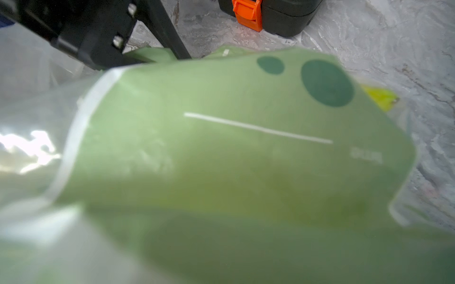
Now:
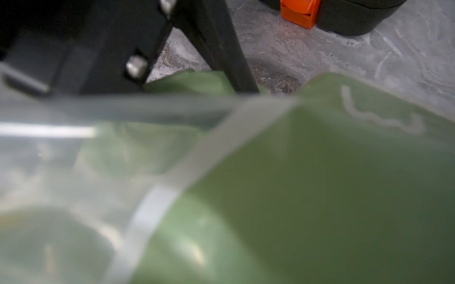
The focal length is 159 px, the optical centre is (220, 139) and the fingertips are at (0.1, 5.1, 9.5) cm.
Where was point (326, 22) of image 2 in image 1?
[269, 26]
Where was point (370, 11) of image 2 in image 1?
[291, 18]
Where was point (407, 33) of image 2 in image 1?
[326, 35]
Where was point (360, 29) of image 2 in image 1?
[291, 32]
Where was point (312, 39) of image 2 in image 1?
[260, 39]
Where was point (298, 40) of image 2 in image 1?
[250, 40]
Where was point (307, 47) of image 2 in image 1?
[257, 45]
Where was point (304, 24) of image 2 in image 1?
[254, 28]
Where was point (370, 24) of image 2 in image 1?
[295, 27]
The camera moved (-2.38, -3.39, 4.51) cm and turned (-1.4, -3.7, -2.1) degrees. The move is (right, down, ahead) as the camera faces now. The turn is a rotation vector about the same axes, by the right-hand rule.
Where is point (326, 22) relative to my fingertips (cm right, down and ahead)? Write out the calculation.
Match in image 1: (269, 26)
Lens distortion: small
Without the rotation = (269, 26) rotated by (1.4, 3.7, 2.1) degrees = (286, 19)
Disparity in x = 286 - 326 = -40 px
Pixels from centre = 286 - 220 = 66 px
Depth = (focal length * move right - pixels from centre * move ahead) / disparity = (159 * (-2.38) - 66 * 4.51) / (-40) = (-378.42 - 297.66) / (-40) = -676.08 / (-40) = 16.9 cm
Right of the camera ≈ 11.3 cm
Down from the camera ≈ -11.6 cm
From the fingertips = (right, down, depth) - fingertips = (11.3, -11.6, 16.9) - (0.1, 5.1, 9.5) = (11.2, -16.7, 7.4) cm
Would closing now pinch that exact spot? no
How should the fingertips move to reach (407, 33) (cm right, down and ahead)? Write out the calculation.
Match in image 1: (326, 35)
Lens distortion: small
Without the rotation = (326, 35) rotated by (1.4, 3.7, 2.1) degrees = (348, 29)
Disparity in x = 348 - 407 = -59 px
Pixels from centre = 348 - 220 = 128 px
Depth = (focal length * move right - pixels from centre * move ahead) / disparity = (159 * (-2.38) - 128 * 4.51) / (-59) = (-378.42 - 577.28) / (-59) = -955.7 / (-59) = 16.2 cm
Right of the camera ≈ 19.1 cm
Down from the camera ≈ -10.0 cm
From the fingertips = (right, down, depth) - fingertips = (19.1, -10.0, 16.2) - (0.1, 5.1, 9.5) = (19.0, -15.1, 6.7) cm
Would closing now pinch that exact spot? no
